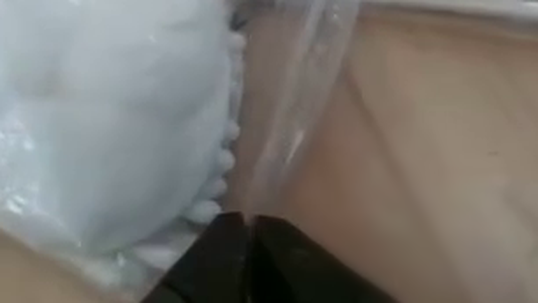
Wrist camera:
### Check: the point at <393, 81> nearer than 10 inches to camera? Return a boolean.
true

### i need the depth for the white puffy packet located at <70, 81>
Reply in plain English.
Maybe 4.1 inches.

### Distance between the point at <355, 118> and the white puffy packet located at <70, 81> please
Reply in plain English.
That's roughly 2.2 inches.

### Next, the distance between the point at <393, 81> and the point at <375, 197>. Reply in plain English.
Approximately 0.9 inches.

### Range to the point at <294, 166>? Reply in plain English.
The point at <294, 166> sits about 4.5 inches away.

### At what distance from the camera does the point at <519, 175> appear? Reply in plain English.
Roughly 4.2 inches from the viewpoint.

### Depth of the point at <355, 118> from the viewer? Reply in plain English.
Approximately 4.5 inches.

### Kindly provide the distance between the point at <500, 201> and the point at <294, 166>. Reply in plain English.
About 1.4 inches, straight-line.

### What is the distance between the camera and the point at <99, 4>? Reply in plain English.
Roughly 4.2 inches from the viewpoint.

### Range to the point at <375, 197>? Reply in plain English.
About 4.3 inches.

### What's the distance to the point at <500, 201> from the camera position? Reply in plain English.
Looks like 4.1 inches.

